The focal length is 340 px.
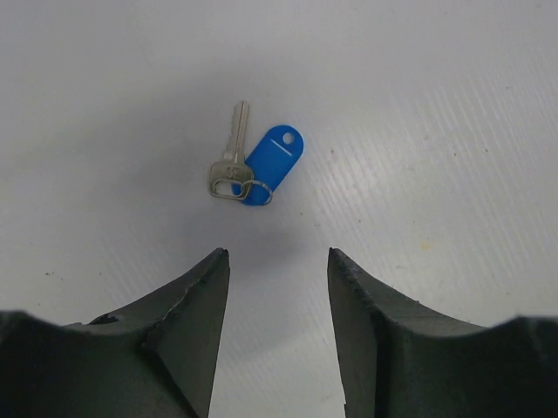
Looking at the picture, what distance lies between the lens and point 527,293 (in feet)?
0.658

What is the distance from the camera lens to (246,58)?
176mm

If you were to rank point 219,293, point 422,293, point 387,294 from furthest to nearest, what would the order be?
point 422,293 > point 219,293 > point 387,294

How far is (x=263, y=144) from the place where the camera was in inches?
7.04

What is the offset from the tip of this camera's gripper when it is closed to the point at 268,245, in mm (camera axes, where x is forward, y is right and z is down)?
(40, -6, 0)

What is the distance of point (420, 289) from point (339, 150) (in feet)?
0.306

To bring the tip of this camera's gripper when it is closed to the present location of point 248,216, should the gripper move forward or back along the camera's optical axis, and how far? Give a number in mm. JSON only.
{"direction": "forward", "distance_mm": 37}

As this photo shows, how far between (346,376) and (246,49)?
0.157 meters

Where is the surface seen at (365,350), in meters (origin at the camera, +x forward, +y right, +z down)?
(0.081, 0.021, 0.033)

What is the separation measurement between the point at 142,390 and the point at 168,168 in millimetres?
136

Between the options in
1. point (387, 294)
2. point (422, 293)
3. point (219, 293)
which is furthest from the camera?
point (422, 293)

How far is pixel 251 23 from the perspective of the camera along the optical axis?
174mm

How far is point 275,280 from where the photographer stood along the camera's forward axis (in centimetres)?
19.2

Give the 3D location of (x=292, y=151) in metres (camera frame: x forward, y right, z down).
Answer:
(0.180, 0.007, -0.032)

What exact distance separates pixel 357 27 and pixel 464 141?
0.276 feet

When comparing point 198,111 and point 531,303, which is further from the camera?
point 531,303

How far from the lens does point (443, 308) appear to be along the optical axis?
19.9 cm

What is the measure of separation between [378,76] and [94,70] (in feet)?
0.484

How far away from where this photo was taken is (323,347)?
0.199m

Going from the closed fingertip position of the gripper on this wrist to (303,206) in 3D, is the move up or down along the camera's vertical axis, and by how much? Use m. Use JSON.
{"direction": "up", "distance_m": 0.021}

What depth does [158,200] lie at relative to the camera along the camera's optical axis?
0.184 metres

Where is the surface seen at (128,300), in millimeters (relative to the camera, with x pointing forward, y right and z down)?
(190, -84, 49)

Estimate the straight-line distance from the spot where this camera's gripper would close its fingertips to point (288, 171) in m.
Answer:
0.051

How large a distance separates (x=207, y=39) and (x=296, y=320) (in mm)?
159

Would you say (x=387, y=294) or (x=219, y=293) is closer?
(x=387, y=294)

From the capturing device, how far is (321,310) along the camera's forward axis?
7.72 inches
